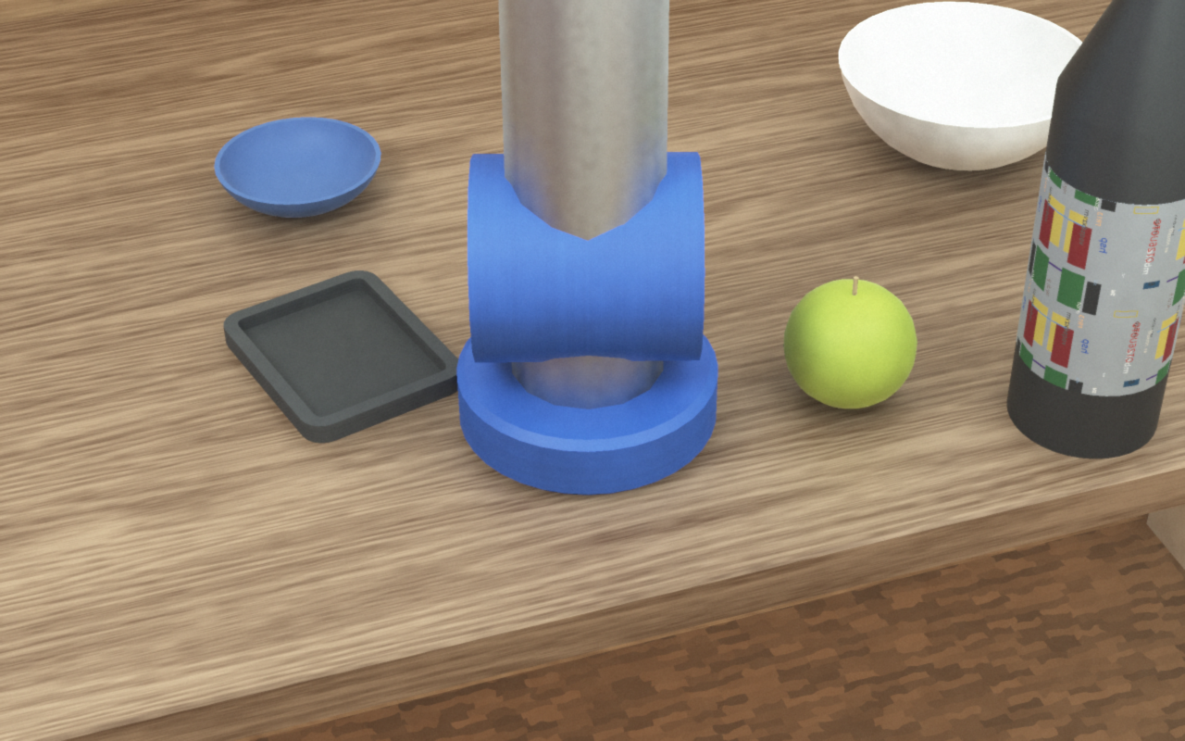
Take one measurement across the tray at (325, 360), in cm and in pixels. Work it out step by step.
True size ≈ 9.4 cm
Edge pixels: (261, 386), (422, 322)
Size in the image = √((422 - 261)² + (386 - 322)²) = 173 px
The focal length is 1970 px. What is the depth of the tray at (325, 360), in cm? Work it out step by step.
Distance = focal length · true size / size in the image = 1970 · 9.4 / 173 = 107.0 cm
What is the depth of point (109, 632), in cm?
88.9
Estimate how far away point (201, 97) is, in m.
1.268
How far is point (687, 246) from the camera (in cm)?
90.0
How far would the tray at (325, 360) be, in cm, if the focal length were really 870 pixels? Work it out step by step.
Distance = focal length · true size / size in the image = 870 · 9.4 / 173 = 47.3 cm
